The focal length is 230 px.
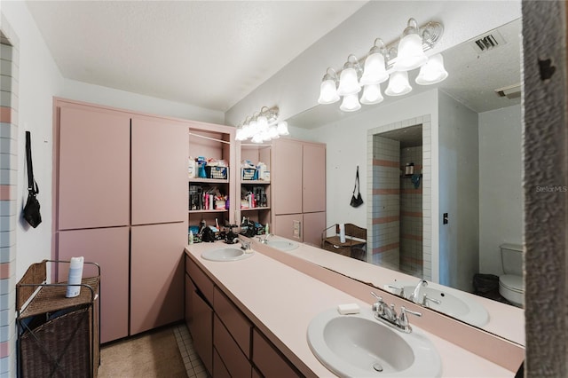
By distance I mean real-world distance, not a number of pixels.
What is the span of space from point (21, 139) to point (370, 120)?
1.92m

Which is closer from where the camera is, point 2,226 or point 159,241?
point 2,226

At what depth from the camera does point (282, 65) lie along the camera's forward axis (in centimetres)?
193

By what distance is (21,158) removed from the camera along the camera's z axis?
4.12 feet

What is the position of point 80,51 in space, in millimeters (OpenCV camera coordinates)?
(-1543, -1046, 1718)

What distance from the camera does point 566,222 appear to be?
0.21m

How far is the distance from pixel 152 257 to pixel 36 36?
1781 millimetres

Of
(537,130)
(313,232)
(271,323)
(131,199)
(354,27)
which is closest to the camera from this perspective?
(537,130)

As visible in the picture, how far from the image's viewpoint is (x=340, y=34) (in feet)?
4.72

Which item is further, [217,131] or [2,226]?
[217,131]

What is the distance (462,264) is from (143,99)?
120 inches

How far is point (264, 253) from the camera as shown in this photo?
6.78ft

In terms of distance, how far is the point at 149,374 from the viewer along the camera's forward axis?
1.69 meters

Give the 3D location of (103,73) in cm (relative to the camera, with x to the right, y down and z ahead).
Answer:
(-162, -104, 203)

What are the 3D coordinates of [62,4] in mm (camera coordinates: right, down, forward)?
(-1280, -1065, 1311)

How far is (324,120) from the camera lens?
1623 millimetres

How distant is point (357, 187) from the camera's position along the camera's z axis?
1379mm

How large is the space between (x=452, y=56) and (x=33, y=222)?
231 centimetres

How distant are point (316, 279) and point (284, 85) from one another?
62.1 inches

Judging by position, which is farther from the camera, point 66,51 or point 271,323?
point 66,51

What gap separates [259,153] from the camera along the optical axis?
233 centimetres

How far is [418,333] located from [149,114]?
247 centimetres

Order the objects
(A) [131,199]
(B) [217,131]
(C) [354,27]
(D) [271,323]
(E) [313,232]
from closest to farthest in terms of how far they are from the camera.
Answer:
(D) [271,323]
(C) [354,27]
(E) [313,232]
(A) [131,199]
(B) [217,131]
